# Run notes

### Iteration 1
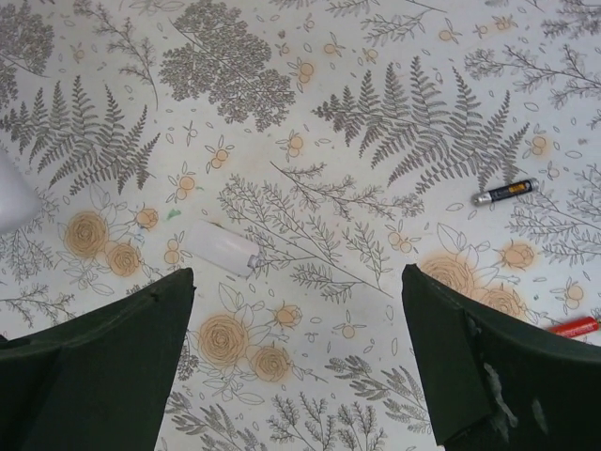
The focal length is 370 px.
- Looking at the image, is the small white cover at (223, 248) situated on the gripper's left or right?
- left

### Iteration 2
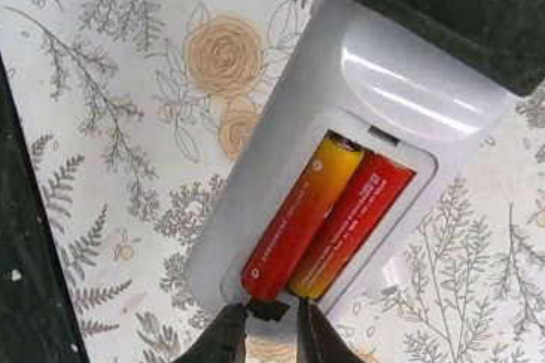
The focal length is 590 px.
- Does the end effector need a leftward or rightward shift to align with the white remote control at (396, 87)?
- right

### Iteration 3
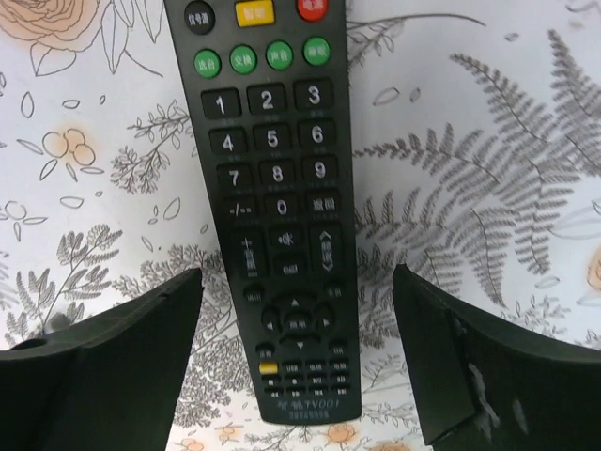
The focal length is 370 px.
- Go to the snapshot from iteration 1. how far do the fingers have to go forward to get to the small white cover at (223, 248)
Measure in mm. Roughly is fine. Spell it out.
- ninety-one millimetres

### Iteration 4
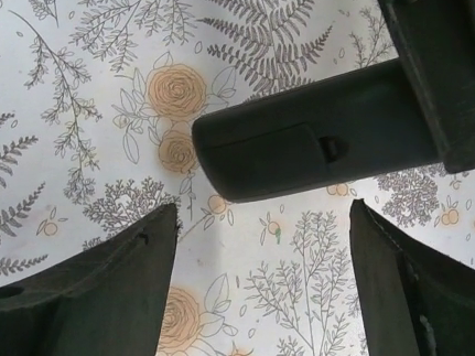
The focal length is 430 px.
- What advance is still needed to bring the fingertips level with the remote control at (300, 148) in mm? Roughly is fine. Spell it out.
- thirty-six millimetres

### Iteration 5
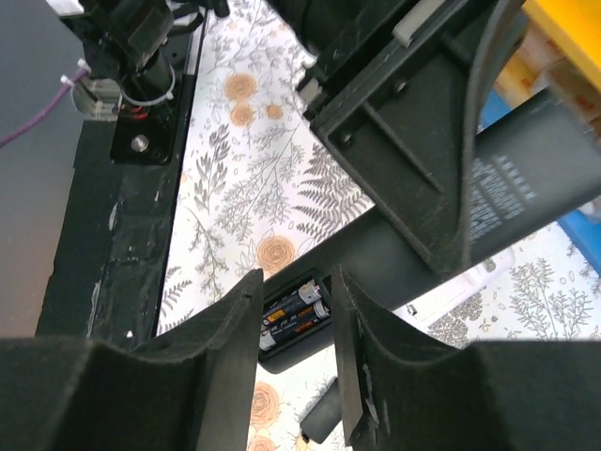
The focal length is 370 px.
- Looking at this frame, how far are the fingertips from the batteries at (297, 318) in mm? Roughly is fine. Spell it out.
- thirty-nine millimetres
